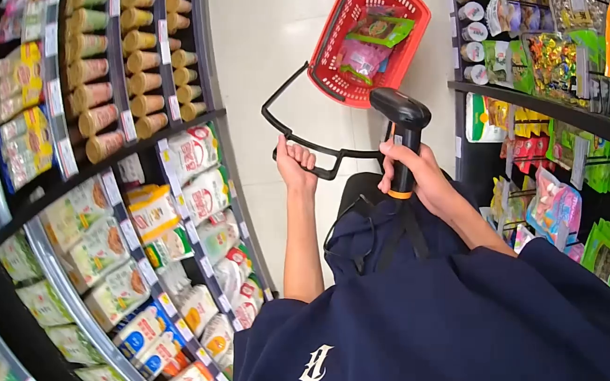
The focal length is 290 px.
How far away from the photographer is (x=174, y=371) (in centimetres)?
92.4

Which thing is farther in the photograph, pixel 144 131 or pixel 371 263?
pixel 144 131

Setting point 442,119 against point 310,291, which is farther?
point 442,119

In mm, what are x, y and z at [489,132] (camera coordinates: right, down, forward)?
(764, -261, 1023)

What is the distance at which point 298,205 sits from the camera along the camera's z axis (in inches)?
21.78

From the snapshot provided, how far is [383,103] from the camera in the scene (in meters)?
0.401

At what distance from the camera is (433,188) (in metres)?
0.370

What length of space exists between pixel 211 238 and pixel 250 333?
106.3cm

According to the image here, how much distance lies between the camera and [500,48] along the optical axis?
722mm

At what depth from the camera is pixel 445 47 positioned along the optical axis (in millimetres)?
1090

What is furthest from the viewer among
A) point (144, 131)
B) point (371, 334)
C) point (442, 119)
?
point (442, 119)

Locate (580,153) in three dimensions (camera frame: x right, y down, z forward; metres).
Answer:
(0.497, -0.082, 0.349)

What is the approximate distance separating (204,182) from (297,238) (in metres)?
0.894

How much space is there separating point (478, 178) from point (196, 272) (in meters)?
1.450

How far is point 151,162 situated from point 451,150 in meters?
1.272

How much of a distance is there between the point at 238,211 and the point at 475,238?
133.0 centimetres

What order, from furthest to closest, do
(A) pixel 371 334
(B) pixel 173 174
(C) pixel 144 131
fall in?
(B) pixel 173 174
(C) pixel 144 131
(A) pixel 371 334

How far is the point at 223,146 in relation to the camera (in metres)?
1.499

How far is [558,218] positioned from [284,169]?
0.660 metres

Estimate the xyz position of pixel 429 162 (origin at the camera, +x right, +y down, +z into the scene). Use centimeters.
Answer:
(17.2, -4.2, 37.6)

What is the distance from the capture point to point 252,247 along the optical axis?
5.329 feet

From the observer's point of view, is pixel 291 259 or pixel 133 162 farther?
pixel 133 162

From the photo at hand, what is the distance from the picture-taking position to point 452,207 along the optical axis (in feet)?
1.193
